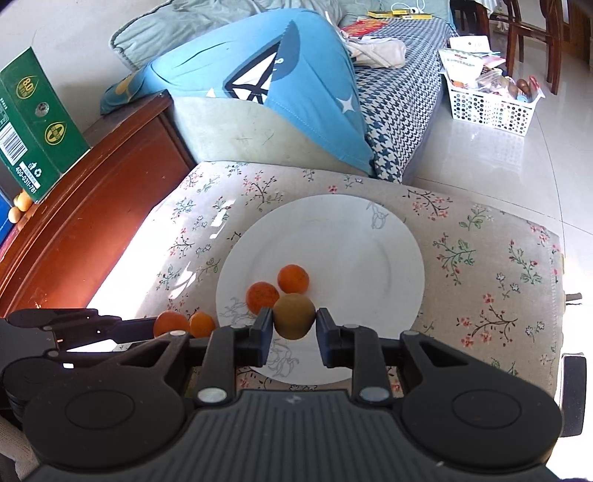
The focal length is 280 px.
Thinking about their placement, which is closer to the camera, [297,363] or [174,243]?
[297,363]

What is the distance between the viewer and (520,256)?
21.1 cm

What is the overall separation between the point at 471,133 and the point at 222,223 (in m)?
1.03

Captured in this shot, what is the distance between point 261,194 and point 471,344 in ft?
1.01

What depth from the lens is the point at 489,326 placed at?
0.19 metres

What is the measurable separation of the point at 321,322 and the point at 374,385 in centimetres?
5.7

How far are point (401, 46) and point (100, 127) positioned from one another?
0.69 metres

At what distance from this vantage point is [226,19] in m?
0.59

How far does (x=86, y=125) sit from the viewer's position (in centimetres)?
53.8

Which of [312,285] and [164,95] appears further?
[164,95]

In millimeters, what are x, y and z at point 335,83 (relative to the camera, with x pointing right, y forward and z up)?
(48, 263, 182)

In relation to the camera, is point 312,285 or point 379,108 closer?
point 312,285

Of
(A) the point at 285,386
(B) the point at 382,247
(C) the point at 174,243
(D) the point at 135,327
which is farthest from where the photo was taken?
(C) the point at 174,243

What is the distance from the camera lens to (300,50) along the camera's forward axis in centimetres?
23.5

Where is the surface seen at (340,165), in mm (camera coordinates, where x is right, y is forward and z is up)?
(61, 342, 108)

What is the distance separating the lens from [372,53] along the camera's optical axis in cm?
42.4

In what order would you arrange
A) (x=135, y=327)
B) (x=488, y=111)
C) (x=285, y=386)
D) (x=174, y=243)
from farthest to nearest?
(x=488, y=111) → (x=174, y=243) → (x=285, y=386) → (x=135, y=327)

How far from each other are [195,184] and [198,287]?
21.2 centimetres

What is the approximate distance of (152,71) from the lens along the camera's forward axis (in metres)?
0.35

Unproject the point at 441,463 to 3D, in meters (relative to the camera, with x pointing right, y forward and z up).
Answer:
(0.027, 0.033, -0.039)

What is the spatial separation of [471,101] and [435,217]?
3.035 ft

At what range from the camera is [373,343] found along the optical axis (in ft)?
0.27

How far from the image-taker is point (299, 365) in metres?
0.21
